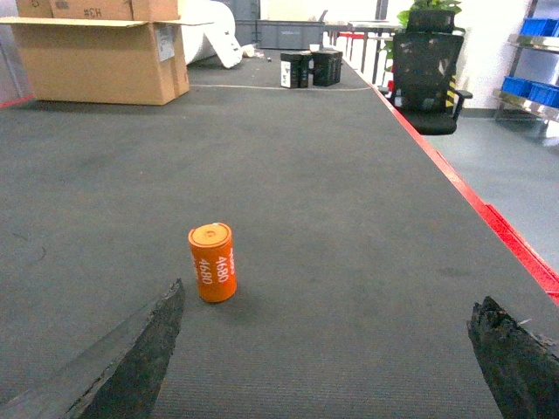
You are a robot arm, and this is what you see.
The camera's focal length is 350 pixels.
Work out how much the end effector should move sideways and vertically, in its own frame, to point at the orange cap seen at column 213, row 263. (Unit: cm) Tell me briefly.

Shift 8.8 centimeters to the left and 15.5 centimeters down.

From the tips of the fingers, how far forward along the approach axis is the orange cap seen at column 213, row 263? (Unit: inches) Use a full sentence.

To be level with the orange cap seen at column 213, row 263, the gripper must still advance 8.5 inches.

